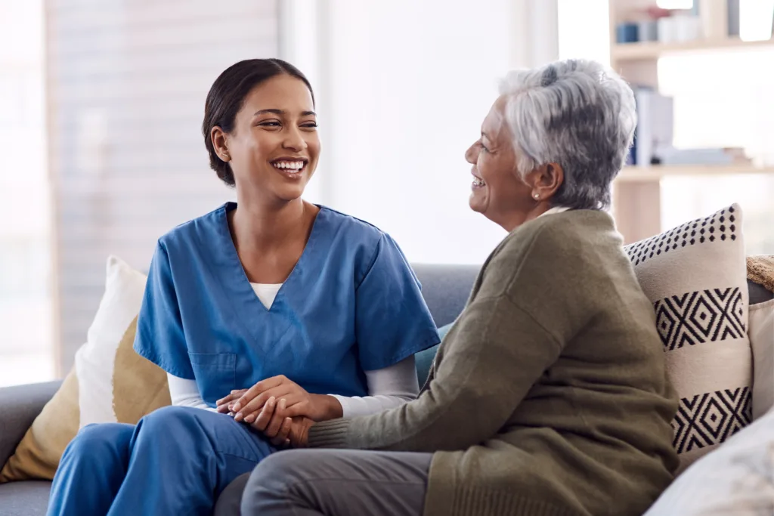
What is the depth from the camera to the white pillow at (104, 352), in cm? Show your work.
Edge pixels: (117, 257), (80, 428)
Actual size across the view: about 31.5 cm
Size in pixels = sqrt((117 - 80)^2 + (428 - 257)^2) = 175 px
Focal length: about 1870 px
Distance = focal length * actual size / size in pixels = 1870 * 31.5 / 175 = 336.6 cm
